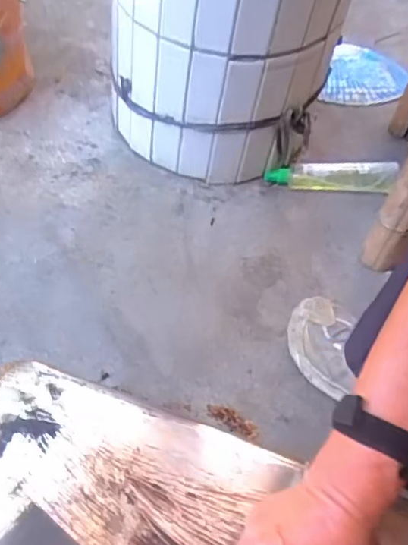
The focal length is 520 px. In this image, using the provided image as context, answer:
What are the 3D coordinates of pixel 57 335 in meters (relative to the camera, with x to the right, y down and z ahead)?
(-0.217, 0.092, 0.736)

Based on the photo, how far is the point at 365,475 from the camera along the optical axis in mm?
379

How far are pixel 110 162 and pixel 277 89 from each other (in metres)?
0.316

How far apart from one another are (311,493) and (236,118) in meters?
0.621

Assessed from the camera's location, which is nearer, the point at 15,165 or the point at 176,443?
the point at 176,443

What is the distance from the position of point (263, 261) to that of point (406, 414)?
0.508 meters

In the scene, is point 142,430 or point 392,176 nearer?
point 142,430

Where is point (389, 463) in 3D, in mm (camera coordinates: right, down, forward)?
(132, 139, 375)

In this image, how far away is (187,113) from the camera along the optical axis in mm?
886

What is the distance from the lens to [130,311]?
787 millimetres

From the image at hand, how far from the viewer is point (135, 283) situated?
0.823 metres

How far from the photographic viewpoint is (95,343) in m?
0.740

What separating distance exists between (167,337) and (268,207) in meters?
0.307

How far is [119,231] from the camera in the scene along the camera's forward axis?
0.894 m

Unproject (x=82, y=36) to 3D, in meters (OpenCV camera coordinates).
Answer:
(-0.278, -0.499, 1.242)

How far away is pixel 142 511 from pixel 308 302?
0.403 meters

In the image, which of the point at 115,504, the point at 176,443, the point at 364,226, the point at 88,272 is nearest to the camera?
the point at 115,504

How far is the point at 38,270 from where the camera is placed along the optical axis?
0.816m

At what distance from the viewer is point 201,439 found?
1.632 feet

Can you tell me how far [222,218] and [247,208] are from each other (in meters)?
0.047

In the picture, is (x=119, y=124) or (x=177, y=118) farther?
(x=119, y=124)

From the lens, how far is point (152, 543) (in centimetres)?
42.1

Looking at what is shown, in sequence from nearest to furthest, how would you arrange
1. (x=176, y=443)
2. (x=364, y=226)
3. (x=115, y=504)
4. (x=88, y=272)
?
(x=115, y=504) → (x=176, y=443) → (x=88, y=272) → (x=364, y=226)
